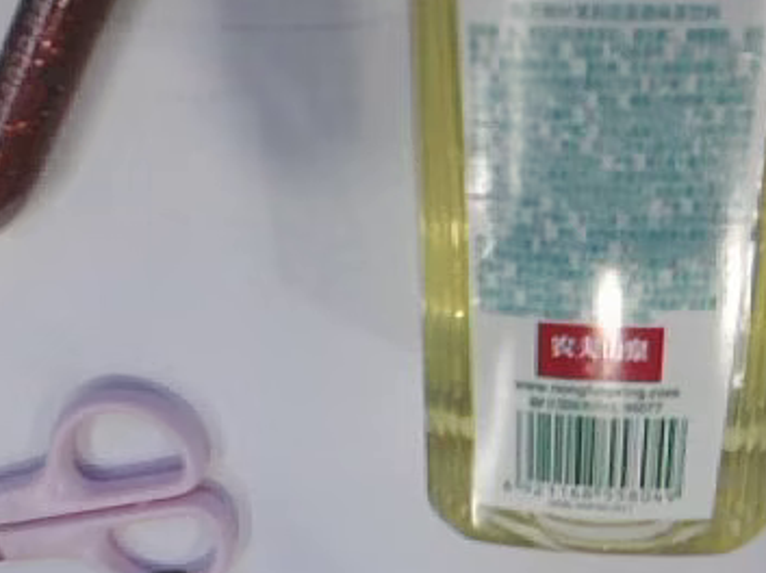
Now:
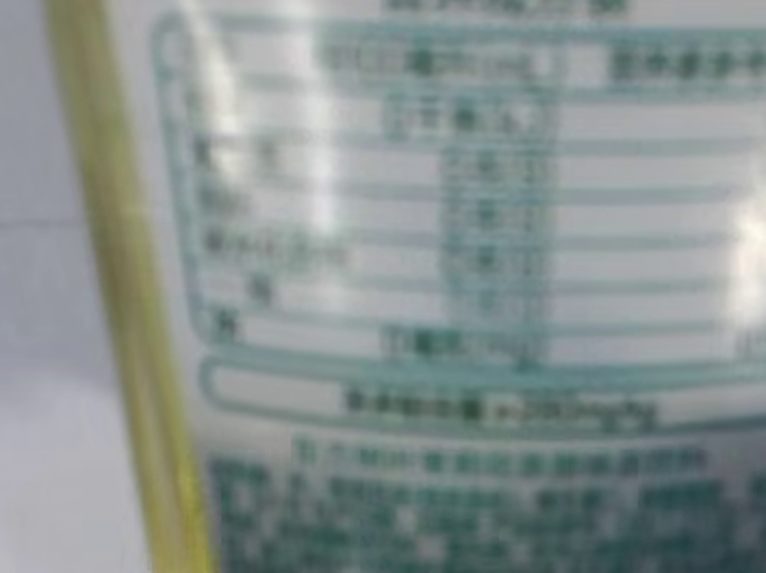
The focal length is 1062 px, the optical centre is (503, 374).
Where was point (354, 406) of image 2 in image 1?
out of view
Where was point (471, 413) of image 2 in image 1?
out of view
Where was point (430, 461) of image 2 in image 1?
[580, 11]
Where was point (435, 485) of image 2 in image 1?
[582, 26]
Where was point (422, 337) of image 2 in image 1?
out of view
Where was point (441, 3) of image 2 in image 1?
out of view
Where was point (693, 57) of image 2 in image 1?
out of view
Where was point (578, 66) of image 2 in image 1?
out of view
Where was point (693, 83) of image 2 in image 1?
out of view
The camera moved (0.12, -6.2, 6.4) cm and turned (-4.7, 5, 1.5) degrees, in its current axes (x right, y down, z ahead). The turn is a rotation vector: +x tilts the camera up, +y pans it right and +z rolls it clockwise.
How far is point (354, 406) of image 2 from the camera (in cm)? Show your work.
In image 1: out of view, so can't triangulate
Depth by eye ≈ 6.5 cm
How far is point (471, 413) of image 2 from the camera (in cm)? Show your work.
In image 1: out of view, so can't triangulate
Depth by eye ≈ 6.5 cm
